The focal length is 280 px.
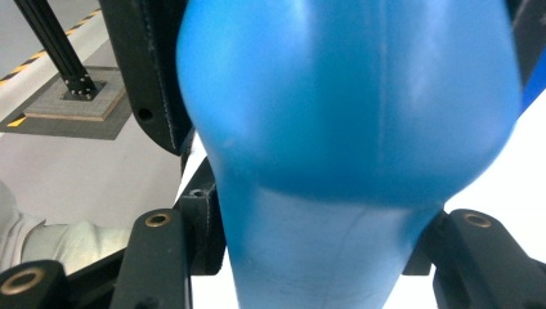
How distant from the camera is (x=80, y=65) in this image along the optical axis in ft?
4.49

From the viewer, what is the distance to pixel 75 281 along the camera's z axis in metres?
0.06

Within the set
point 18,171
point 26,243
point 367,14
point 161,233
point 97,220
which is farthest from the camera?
point 18,171

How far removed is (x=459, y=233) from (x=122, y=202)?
1.15 m

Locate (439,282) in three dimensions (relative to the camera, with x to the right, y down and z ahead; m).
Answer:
(0.042, 0.032, 0.069)

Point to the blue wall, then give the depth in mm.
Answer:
(348, 160), 43 mm

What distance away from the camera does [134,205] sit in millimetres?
1021

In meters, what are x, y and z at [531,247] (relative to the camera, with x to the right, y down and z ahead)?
(0.235, 0.085, 0.253)

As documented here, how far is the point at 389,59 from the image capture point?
3.9 centimetres

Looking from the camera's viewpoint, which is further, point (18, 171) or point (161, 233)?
point (18, 171)

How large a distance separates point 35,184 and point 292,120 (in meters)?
1.41

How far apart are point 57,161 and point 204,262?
1.40 m

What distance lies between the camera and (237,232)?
6.6 centimetres

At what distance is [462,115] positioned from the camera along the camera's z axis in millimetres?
42

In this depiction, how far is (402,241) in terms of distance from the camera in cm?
6.3

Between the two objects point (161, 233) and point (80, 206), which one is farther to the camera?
point (80, 206)

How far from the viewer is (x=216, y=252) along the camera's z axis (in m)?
0.08

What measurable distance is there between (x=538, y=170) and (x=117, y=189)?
117.7cm
